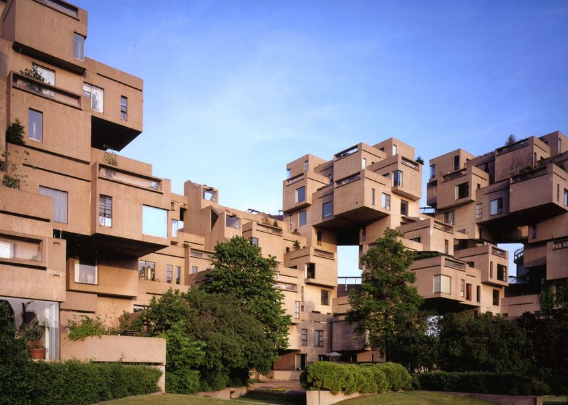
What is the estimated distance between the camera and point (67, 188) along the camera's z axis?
3184 centimetres

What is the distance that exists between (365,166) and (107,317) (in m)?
37.2

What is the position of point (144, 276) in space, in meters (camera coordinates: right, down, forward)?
(-10.52, 5.55, 45.91)

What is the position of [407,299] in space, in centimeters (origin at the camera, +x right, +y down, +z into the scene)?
(824, 642, 4056)

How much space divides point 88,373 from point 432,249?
1597 inches

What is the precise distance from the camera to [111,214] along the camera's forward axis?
107 ft

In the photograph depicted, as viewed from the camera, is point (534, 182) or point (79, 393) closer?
point (79, 393)

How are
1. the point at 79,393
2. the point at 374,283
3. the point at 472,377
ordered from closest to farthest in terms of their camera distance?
1. the point at 79,393
2. the point at 472,377
3. the point at 374,283

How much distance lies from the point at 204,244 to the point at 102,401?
31475 millimetres

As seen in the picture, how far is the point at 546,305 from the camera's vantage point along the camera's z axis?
45.3m

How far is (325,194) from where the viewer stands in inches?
2466

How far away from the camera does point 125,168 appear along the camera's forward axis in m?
35.3

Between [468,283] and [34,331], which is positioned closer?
[34,331]

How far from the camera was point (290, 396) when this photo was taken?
3645 cm

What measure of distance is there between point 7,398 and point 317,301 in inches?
1628

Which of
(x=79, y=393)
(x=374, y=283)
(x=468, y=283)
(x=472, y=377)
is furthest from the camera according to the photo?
(x=468, y=283)

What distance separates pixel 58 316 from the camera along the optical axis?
1014 inches

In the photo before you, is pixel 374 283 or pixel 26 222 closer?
pixel 26 222

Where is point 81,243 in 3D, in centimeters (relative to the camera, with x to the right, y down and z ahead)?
(-1103, 224, 3326)

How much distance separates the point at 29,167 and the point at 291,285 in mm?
28913

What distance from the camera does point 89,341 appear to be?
1027 inches

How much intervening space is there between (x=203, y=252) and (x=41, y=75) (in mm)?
22470

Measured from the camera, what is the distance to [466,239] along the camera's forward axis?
65.1m
